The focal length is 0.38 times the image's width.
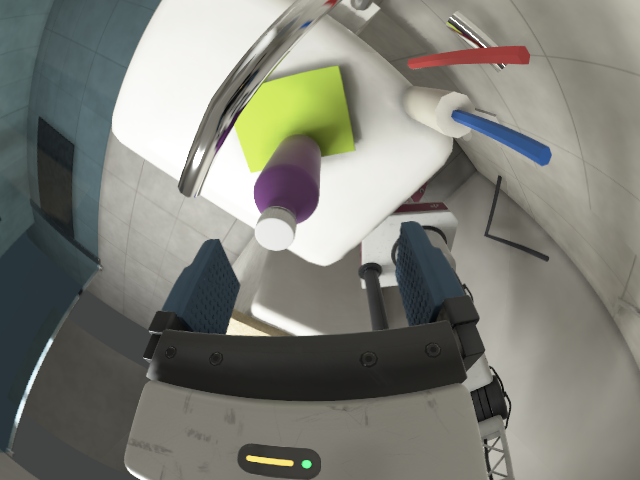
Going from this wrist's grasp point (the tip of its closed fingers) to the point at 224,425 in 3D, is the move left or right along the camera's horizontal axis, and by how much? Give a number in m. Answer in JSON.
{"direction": "left", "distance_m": 0.018}

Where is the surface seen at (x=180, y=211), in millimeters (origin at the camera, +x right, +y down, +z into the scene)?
(-1000, -204, 1529)

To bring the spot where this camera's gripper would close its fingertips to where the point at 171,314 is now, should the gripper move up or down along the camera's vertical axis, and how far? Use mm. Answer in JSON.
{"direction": "down", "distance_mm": 20}

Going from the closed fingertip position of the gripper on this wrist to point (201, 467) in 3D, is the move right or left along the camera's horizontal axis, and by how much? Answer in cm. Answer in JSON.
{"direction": "left", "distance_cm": 2.3}

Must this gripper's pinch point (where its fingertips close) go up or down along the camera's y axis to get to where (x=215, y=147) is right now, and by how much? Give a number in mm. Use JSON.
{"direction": "up", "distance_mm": 86}

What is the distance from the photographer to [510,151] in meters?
0.57

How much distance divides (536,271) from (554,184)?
1.588ft

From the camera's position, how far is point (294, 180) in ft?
0.74

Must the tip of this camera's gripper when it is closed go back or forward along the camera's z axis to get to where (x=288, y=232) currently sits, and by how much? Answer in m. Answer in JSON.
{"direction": "forward", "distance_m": 0.063}

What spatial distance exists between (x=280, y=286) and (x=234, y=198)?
1.659ft

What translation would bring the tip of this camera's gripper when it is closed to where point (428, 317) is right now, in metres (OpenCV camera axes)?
(0.046, 0.019, -0.050)

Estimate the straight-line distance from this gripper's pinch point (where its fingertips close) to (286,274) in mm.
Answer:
843

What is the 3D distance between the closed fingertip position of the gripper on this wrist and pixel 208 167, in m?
0.14

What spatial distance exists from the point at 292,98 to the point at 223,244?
1.56m

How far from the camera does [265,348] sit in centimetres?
6.3

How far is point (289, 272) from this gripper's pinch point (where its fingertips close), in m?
0.86

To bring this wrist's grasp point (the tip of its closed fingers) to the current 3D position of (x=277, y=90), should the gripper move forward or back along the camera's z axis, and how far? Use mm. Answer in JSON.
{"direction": "forward", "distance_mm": 177}

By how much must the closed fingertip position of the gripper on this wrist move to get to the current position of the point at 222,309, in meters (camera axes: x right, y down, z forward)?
(-0.046, 0.027, -0.015)

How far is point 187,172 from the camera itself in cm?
19.3

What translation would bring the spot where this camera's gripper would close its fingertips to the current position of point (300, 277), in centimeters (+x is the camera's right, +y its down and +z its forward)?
(-7.6, 14.7, 86.7)
